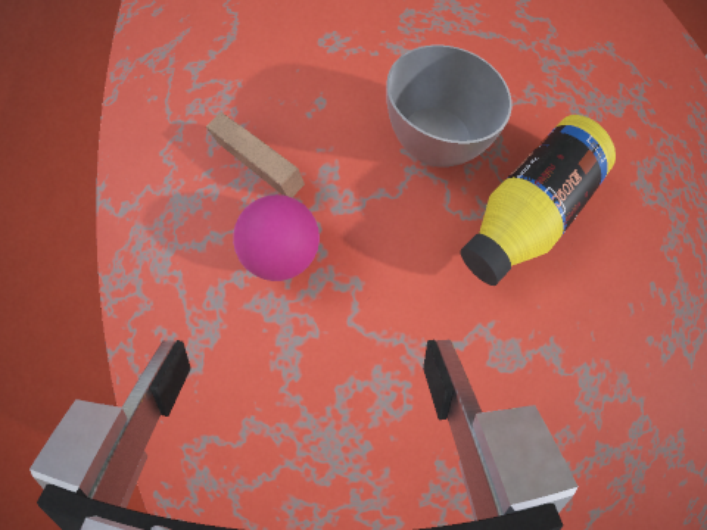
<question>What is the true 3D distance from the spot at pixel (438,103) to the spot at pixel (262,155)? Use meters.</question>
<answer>0.136 metres</answer>
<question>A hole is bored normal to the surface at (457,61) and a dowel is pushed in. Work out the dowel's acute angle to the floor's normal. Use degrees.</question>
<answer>87°</answer>
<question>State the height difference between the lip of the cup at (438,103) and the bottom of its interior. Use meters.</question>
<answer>0.055 metres</answer>
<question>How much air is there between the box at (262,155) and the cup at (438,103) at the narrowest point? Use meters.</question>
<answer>0.066 metres</answer>
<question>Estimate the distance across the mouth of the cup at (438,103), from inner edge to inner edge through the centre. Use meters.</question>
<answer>0.075 metres</answer>
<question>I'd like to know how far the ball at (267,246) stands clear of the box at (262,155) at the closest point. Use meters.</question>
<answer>0.008 metres</answer>
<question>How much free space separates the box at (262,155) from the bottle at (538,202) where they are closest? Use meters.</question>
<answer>0.112 metres</answer>
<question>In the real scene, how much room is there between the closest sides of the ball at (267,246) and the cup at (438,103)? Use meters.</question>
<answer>0.073 metres</answer>
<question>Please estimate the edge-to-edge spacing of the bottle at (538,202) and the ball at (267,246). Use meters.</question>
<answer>0.085 metres</answer>
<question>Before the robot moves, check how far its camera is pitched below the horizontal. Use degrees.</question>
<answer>78°</answer>
